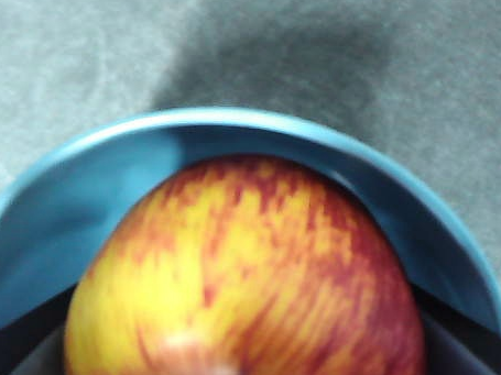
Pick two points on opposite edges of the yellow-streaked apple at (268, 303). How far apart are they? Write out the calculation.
Physical size ≈ 6.1 cm
Endpoints: (71, 303), (414, 303)
Size in the image = 414 - 71 = 343 px
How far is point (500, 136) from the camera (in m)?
0.142
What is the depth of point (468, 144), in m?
0.144
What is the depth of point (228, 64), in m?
0.143
